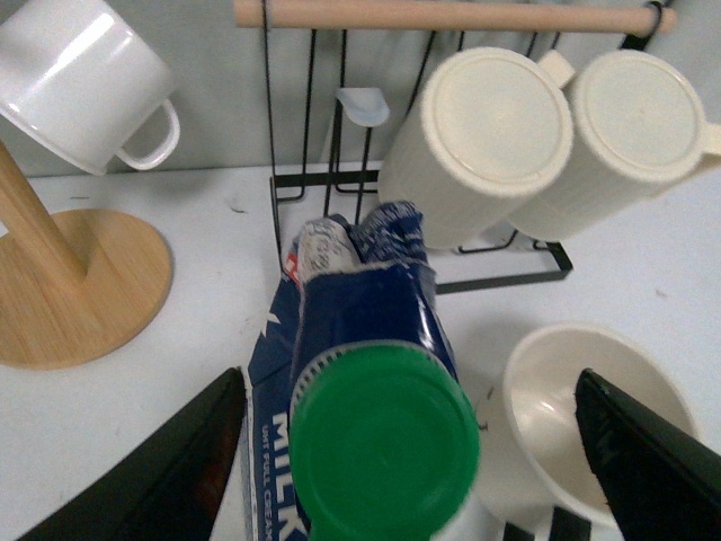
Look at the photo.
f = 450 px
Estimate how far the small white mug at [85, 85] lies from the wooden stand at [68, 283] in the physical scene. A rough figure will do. 0.14 m
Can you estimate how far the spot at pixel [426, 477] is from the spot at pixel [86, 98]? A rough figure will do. 0.22 m
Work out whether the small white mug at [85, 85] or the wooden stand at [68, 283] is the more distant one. The wooden stand
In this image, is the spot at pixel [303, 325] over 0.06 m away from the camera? Yes
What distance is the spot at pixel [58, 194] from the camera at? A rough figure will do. 0.34 m
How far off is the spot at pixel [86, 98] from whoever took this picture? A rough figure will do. 0.20 m
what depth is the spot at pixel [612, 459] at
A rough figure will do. 0.09 m
